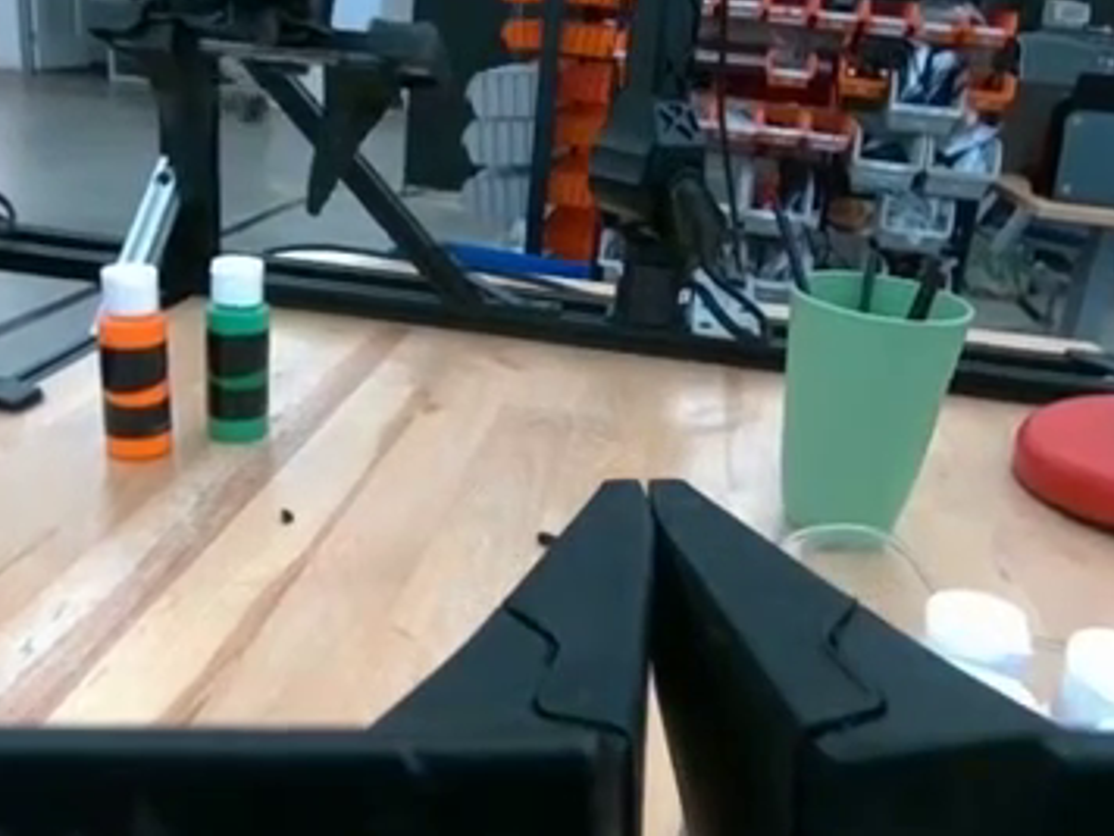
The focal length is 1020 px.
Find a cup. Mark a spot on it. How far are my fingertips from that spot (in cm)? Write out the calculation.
Where the fingertips would meet: at (640, 523), depth ≈ 10.9 cm
Cup: at (868, 377), depth ≈ 47.4 cm
Ahead = object depth - fingertip depth = 47.4 - 10.9 = 36.5 cm
Right of the fingertips ≈ 14.1 cm
Down from the fingertips ≈ -0.6 cm
Straight-line distance = √(ahead² + right² + down²) = √(36.5² + 14.1² + (-0.6)²) = 39.1 cm
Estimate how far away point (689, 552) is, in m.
0.086
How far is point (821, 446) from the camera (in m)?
0.499
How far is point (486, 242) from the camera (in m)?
2.880
